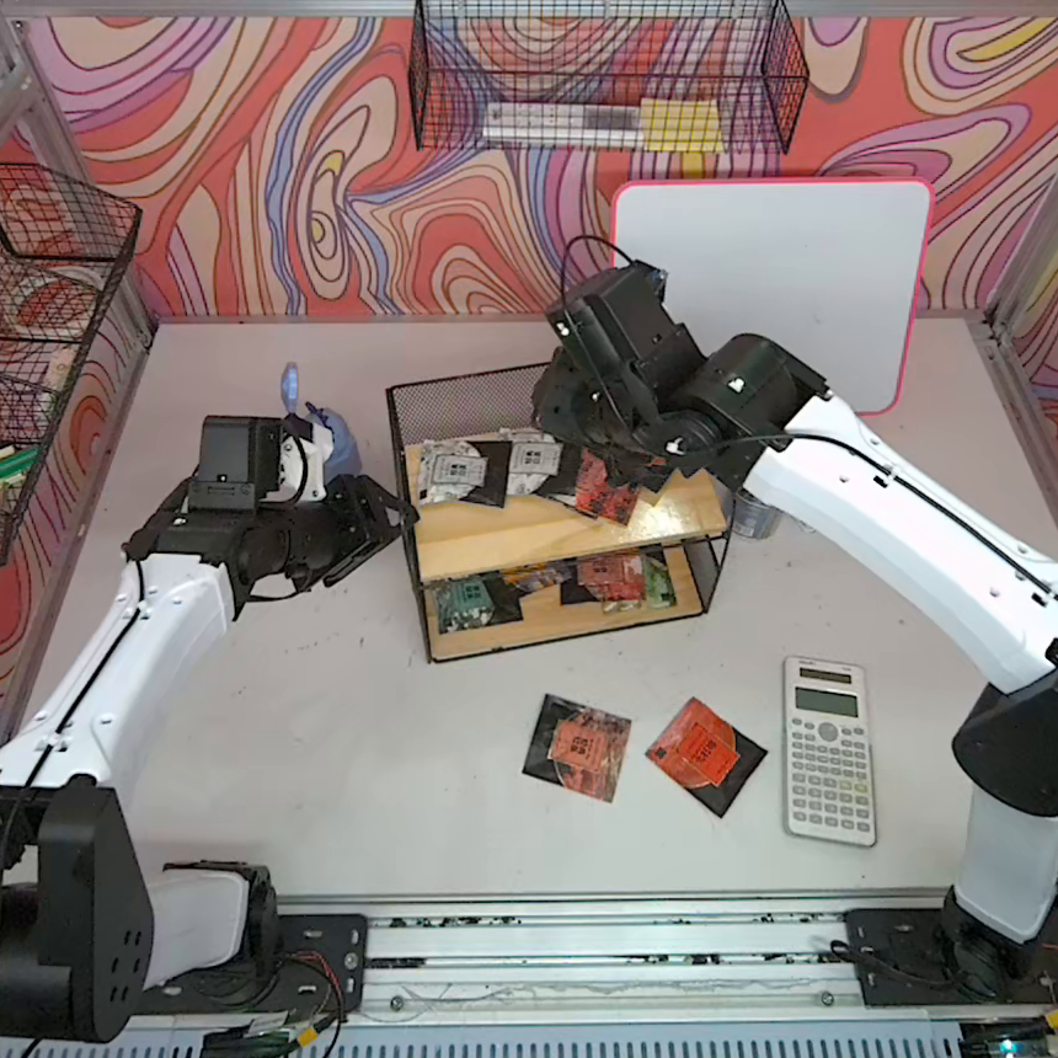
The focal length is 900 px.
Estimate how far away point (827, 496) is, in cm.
49.1
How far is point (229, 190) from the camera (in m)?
1.11
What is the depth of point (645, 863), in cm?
81.0
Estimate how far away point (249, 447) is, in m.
0.67
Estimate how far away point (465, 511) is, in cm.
83.6
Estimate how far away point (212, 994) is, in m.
0.68
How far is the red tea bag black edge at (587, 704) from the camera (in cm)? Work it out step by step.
Endpoints: (544, 692), (630, 716)
True size ≈ 8.7 cm
Apparent size = √((630 − 544)² + (716 − 692)²) = 89 px
Depth = focal length × true size ÷ apparent size = 900 × 8.7 ÷ 89 = 88.0 cm
